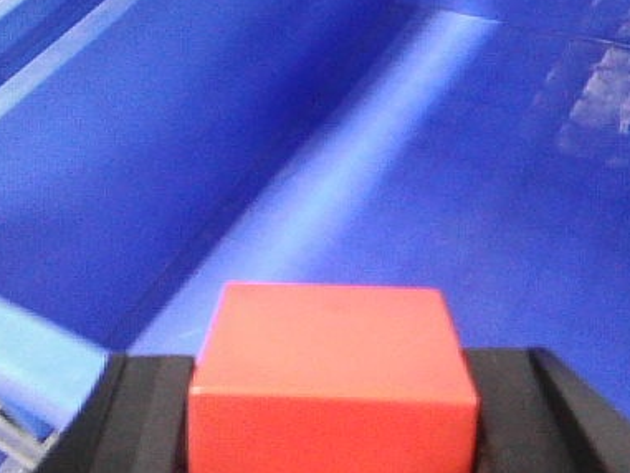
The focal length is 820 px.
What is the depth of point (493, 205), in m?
0.501
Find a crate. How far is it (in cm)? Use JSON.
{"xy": [531, 80], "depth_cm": 57.5}
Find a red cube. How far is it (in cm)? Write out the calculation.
Pixel: (333, 401)
Edge pixels: (189, 446), (473, 446)
Span in pixels = 473 − 189 = 284 px
Real span ≈ 3.3 cm
Depth = focal length × real span / span in pixels = 820 × 3.3 / 284 = 9.5 cm
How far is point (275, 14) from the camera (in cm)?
52.3
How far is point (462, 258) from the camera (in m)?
0.476
